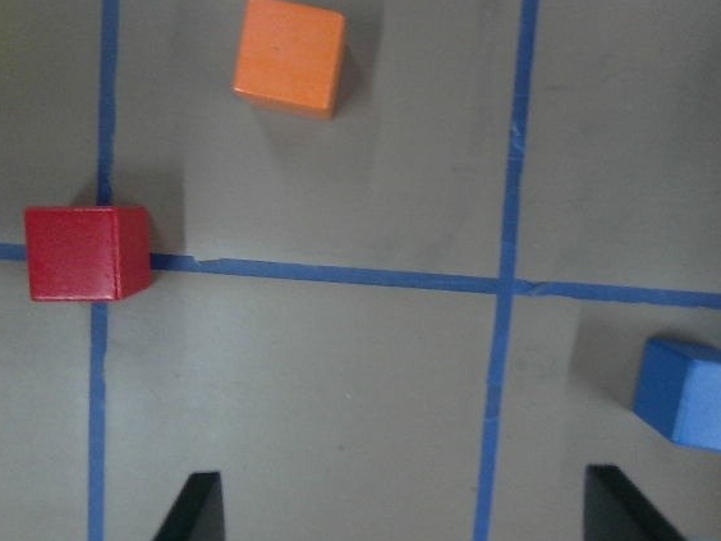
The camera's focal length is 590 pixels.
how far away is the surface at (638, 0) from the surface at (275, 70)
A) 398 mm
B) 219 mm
B)
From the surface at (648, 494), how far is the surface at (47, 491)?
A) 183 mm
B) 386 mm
B)
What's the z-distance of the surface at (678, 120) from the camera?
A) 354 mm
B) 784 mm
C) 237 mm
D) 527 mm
A)
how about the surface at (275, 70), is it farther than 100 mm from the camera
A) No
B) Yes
B)
